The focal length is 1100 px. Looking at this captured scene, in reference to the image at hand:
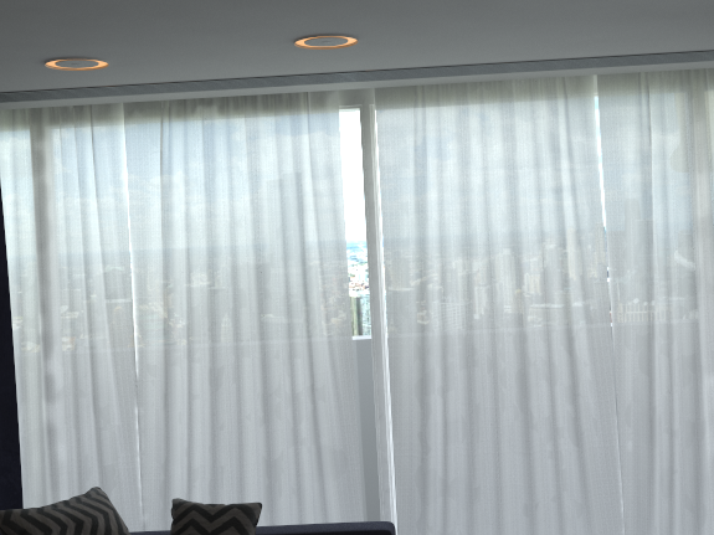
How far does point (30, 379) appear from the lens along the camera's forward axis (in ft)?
18.7

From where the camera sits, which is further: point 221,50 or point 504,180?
point 504,180

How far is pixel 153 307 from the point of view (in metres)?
5.66

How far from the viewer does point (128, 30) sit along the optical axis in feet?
12.8

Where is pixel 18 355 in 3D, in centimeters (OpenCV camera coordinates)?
(-173, 45, 570)

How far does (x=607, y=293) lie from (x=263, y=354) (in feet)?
5.72

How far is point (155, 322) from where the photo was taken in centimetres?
567

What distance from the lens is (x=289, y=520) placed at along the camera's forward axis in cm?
562

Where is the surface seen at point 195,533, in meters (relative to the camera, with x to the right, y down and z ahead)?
(-0.70, 1.15, 4.85)

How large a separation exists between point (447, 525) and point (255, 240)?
1.71 m

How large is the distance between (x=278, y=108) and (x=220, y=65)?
947mm

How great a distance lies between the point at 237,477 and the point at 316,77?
2.05 metres

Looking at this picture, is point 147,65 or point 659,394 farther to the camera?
point 659,394

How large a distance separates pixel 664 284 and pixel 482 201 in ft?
3.26

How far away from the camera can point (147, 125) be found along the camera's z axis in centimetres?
564

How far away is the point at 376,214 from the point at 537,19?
183 cm

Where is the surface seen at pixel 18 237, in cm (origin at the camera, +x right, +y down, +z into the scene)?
(-173, -15, 568)

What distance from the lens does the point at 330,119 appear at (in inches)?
219

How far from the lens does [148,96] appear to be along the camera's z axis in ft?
17.6

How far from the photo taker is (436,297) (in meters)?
5.51

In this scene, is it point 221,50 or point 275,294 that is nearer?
point 221,50
